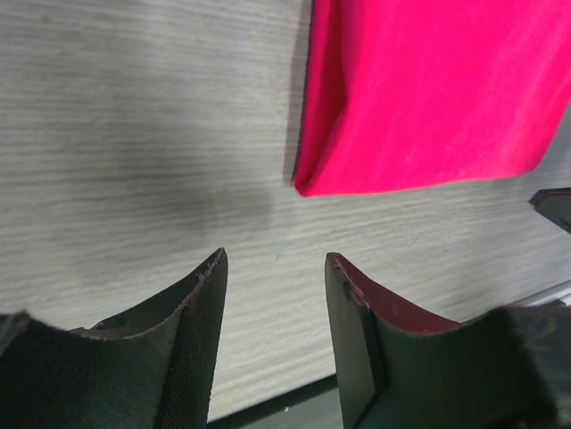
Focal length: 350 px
From the wrist camera view, how far is the red cloth at x=429, y=93 from the fingertips? Measure in centimetres. Roughly is fine. Reply in plain English. It measures 10 centimeters.
